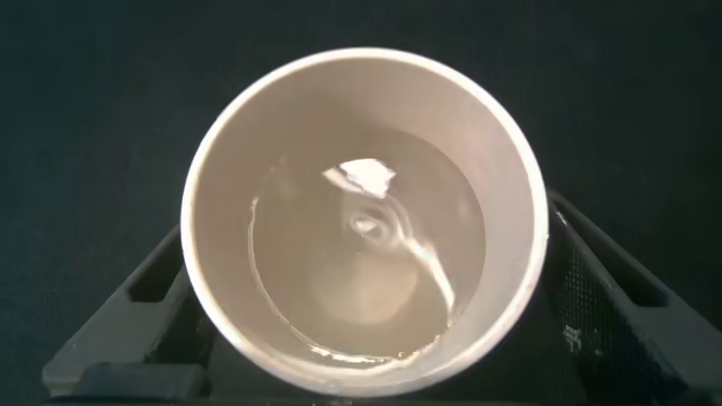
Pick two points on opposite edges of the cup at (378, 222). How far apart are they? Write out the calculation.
Actual span ≈ 8.0 cm
Edge pixels: (181, 222), (546, 222)
Apparent span = 546 - 181 = 365 px
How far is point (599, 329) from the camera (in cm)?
8.2
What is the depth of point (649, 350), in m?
0.068
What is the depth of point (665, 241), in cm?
16.2
